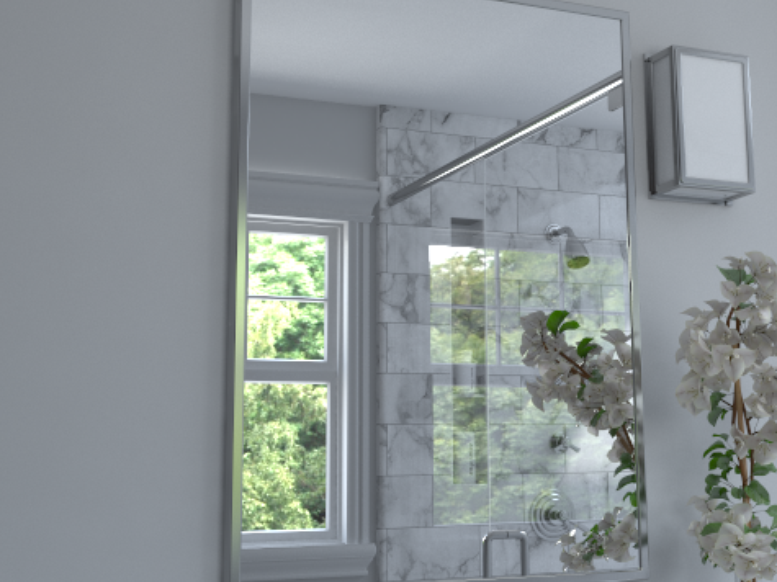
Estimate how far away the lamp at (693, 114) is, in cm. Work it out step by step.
Edge pixels: (696, 49), (701, 201)
Actual span ≈ 27.2 cm
Span in pixels = √((701 - 696)² + (201 - 49)²) = 152 px
Focal length ≈ 1450 px
Depth = focal length × actual span / span in pixels = 1450 × 27.2 / 152 = 259.5 cm
